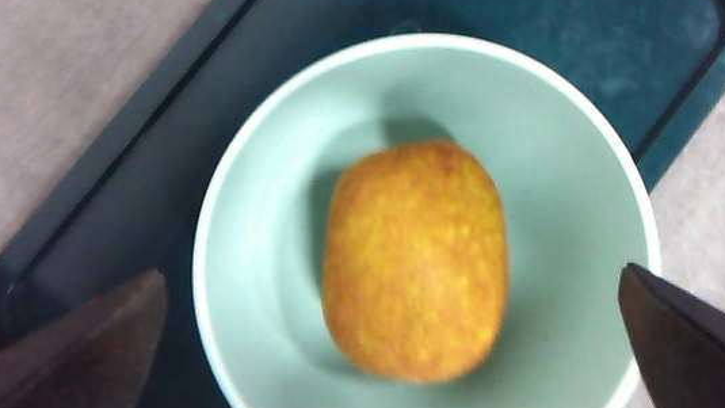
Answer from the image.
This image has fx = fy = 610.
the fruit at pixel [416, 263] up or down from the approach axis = down
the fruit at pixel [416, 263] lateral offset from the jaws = 5 mm to the right
